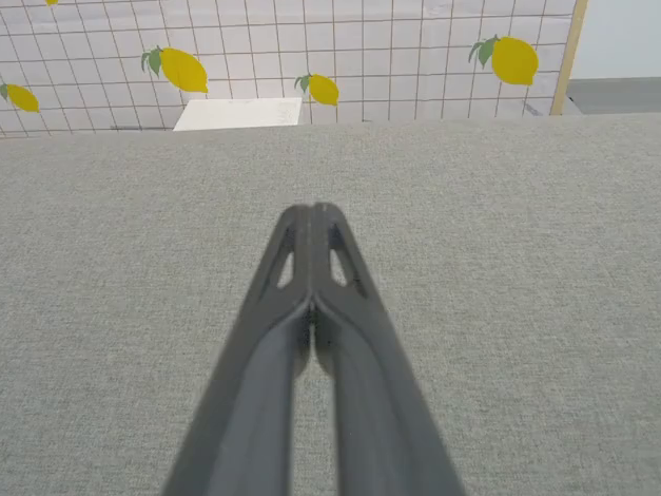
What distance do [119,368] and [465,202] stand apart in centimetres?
22.0

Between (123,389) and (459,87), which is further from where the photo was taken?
(459,87)

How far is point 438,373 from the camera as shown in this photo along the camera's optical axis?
0.247 m

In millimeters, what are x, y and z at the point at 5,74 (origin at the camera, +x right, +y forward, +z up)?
(-567, 840, 301)

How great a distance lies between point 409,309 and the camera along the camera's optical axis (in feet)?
0.893

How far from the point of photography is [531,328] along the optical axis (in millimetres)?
262

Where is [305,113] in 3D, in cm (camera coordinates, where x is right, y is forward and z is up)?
(-4.3, 88.3, 23.4)

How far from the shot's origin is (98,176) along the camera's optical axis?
369 mm

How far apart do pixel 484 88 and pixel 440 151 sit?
53.2cm

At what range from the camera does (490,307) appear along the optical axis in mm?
272

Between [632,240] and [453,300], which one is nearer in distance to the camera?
[453,300]

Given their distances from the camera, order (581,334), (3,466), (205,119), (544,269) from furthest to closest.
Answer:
(205,119) > (544,269) > (581,334) > (3,466)

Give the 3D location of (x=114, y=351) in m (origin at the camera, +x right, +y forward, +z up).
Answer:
(-0.106, 0.256, -0.051)

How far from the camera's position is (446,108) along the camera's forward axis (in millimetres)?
860

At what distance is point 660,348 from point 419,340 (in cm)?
10.9

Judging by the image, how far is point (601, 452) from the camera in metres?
0.221

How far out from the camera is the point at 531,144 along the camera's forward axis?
1.265 ft

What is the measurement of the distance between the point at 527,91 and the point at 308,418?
76.8 centimetres

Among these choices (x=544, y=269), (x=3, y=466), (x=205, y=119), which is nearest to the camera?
(x=3, y=466)

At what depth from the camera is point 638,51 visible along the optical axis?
3.170ft

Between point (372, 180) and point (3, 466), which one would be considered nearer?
point (3, 466)

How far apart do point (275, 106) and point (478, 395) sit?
0.698 meters

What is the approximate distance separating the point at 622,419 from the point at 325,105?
0.728 meters
